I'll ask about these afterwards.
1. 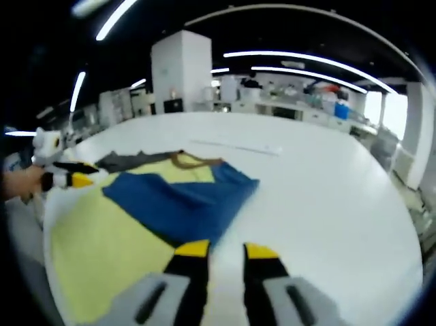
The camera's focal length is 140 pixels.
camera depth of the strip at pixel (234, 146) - 41.0 centimetres
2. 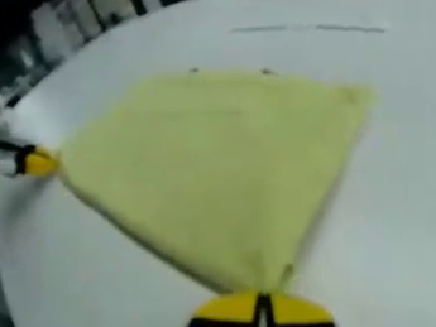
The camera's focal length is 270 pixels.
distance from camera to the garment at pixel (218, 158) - 22.2 centimetres
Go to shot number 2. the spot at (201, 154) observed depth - 23.3 centimetres
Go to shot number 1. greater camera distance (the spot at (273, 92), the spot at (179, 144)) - the spot at (273, 92)
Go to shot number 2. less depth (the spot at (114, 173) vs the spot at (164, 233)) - the spot at (164, 233)
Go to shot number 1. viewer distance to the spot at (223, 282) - 11.4 centimetres
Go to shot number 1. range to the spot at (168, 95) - 248.9 centimetres
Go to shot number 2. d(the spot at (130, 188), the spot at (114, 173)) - 4.4 centimetres
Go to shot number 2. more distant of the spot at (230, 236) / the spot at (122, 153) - the spot at (122, 153)
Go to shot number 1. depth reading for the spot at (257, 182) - 23.8 centimetres
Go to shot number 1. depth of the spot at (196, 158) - 34.1 centimetres
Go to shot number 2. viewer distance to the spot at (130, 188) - 23.9 centimetres
